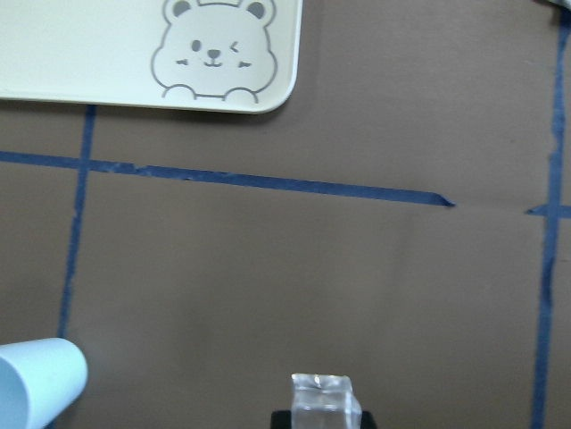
Need depth of pixel (262, 311) from the camera. Give it in cm. Just the number.
=> 34.5
So how far away from us is pixel (382, 265) in this picture? Give it in cm. Just the number.
=> 33.5
So how far away from us is pixel (206, 198) in this picture? Give it in cm. Just the number.
=> 35.6
